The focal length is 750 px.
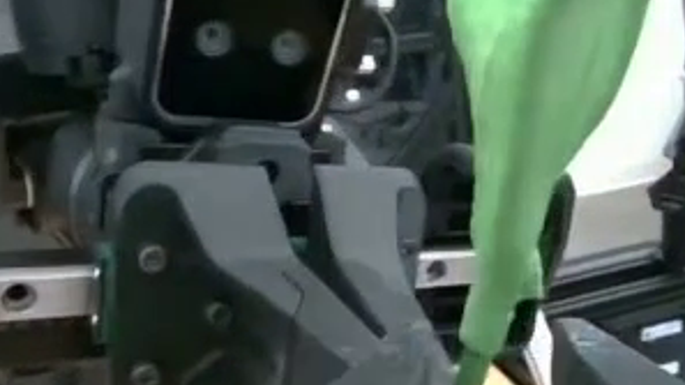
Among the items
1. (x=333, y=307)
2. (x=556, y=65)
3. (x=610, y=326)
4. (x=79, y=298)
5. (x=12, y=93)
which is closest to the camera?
(x=556, y=65)

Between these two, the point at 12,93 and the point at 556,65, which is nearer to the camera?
the point at 556,65

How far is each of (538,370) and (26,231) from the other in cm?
41.1

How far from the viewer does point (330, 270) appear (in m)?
0.161

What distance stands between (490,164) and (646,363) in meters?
0.030

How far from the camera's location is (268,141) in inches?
7.42

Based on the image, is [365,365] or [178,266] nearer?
[365,365]

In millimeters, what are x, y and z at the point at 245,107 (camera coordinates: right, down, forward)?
(-24, -21, 193)

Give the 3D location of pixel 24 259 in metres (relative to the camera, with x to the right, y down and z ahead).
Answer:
(-0.068, 0.015, 0.165)

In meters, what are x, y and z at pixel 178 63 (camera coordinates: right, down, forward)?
(-0.038, -0.030, 0.181)

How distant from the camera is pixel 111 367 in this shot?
6.04 inches

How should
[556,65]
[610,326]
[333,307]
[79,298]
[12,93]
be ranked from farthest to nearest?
[610,326]
[12,93]
[79,298]
[333,307]
[556,65]

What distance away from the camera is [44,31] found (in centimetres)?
23.2

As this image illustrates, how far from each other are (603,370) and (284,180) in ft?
0.379

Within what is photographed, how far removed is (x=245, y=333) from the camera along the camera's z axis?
0.150 m

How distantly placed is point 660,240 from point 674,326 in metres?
0.092

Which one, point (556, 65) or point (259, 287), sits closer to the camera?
point (556, 65)

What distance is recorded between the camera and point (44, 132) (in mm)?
274

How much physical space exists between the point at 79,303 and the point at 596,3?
4.91 inches

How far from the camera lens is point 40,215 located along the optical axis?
0.934ft

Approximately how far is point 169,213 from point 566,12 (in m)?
0.095

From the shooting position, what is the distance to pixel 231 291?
14.8 centimetres

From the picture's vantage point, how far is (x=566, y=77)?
0.085 meters
